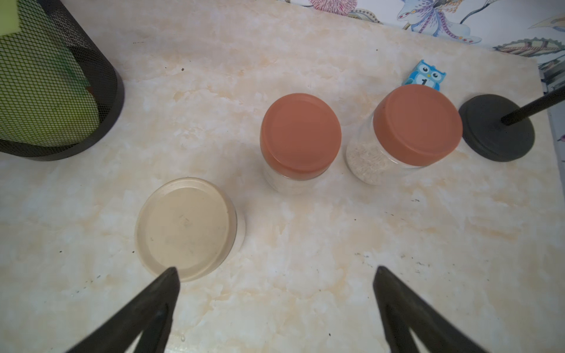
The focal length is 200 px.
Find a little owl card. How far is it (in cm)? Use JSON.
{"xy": [426, 73], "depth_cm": 34.8}
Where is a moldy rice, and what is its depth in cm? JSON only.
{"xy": [366, 161], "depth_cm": 25.2}
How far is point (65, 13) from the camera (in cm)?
25.0
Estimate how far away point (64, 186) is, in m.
0.287
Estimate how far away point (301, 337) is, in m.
0.243
